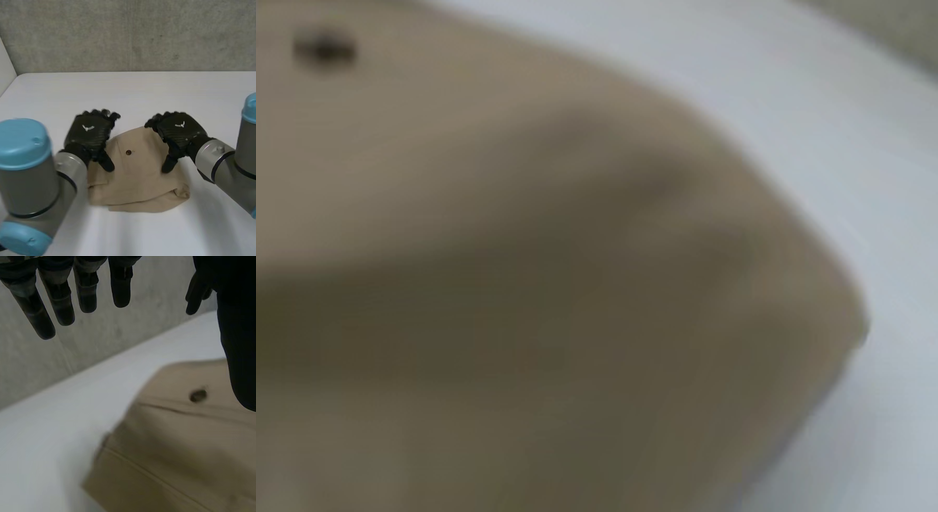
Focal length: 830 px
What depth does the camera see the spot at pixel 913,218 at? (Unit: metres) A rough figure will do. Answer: It's about 0.41 m away.
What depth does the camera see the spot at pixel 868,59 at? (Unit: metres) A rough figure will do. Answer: It's about 0.64 m away.
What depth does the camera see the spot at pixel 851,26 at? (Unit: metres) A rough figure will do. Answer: It's about 0.69 m away.
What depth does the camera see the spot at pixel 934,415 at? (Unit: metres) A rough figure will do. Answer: It's about 0.29 m away.
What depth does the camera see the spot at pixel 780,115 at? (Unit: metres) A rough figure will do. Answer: It's about 0.47 m away.
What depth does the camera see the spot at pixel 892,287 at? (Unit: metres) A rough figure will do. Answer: It's about 0.35 m away.
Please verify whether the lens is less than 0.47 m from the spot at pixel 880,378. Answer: yes
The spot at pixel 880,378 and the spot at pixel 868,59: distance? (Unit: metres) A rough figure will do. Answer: 0.41 m
